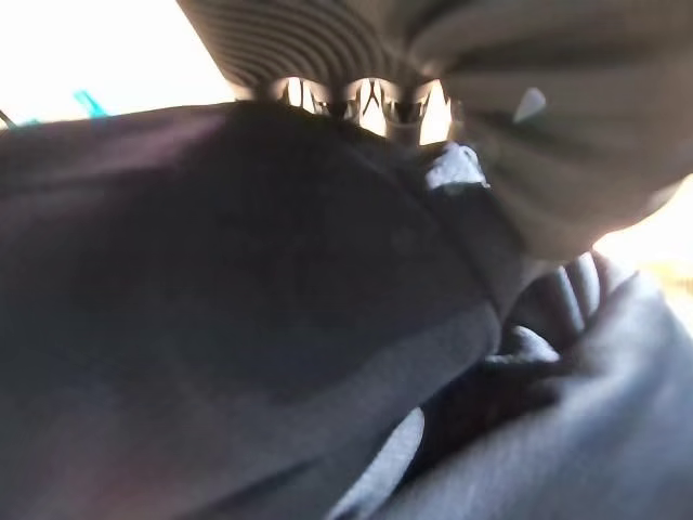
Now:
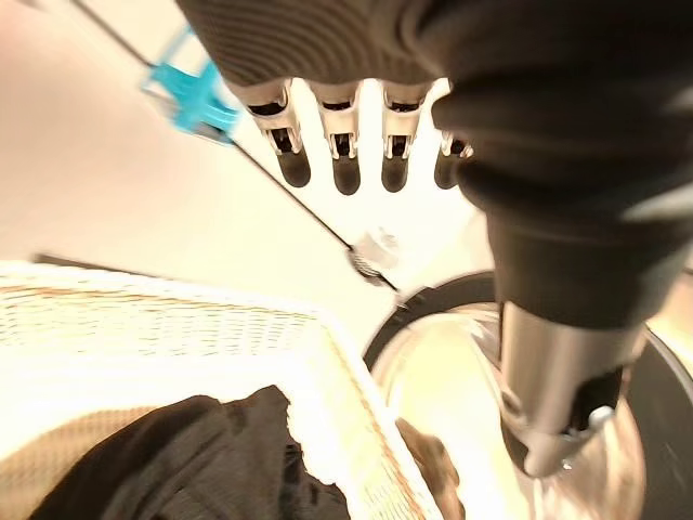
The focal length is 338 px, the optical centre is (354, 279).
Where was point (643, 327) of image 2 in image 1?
moved
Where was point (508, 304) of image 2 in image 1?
moved
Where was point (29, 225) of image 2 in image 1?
out of view
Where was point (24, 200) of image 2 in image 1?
out of view
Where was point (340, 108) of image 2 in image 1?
moved
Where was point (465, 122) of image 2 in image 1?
on the gripper
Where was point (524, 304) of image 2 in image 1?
on the gripper
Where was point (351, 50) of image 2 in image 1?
on the gripper
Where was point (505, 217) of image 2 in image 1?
on the gripper
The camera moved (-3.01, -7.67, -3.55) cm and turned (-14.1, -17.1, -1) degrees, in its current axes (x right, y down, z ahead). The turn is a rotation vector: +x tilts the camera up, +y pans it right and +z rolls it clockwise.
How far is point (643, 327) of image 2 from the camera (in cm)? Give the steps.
Same point in image 1: it moved, so can't triangulate
Depth by eye ≈ 6.1 cm
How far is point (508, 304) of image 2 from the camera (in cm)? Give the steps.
Same point in image 1: it moved, so can't triangulate
Depth by eye ≈ 7.1 cm
